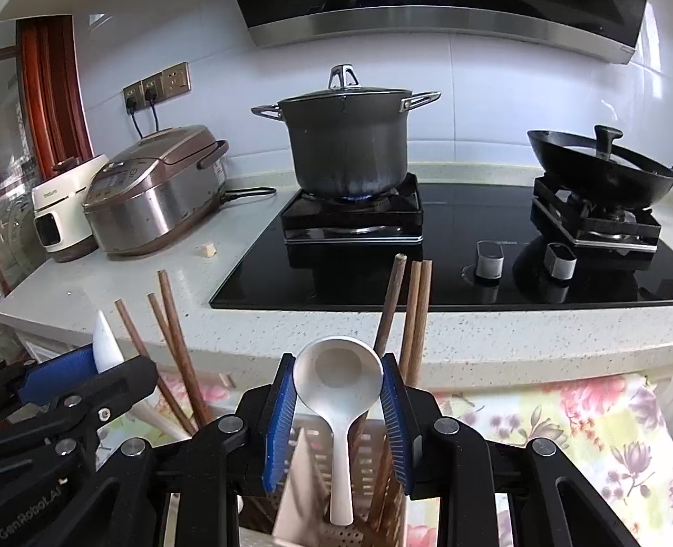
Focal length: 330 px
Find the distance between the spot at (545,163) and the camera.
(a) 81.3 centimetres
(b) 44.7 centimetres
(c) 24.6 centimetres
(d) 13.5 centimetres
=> b
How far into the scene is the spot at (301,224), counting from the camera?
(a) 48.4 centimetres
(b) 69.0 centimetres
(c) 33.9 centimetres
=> a
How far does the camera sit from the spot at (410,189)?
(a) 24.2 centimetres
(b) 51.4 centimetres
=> b
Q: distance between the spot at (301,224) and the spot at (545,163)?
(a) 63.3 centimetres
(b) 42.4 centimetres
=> b
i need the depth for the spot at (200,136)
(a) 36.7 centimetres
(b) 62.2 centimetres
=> b
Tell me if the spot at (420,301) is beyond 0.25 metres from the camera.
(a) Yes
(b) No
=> b
